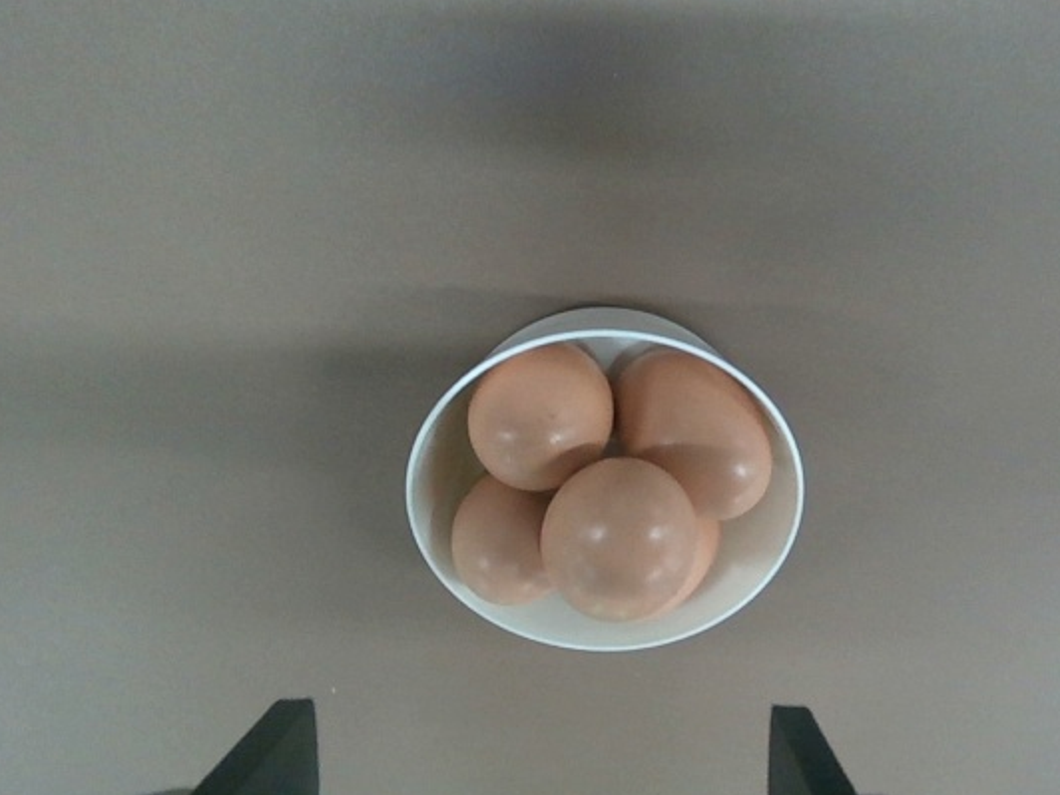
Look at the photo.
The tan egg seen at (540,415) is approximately 4.3 cm in width.
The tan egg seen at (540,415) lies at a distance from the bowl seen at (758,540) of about 8.7 cm.
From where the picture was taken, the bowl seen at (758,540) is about 25.1 cm away.
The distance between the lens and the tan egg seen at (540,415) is 21.2 cm.
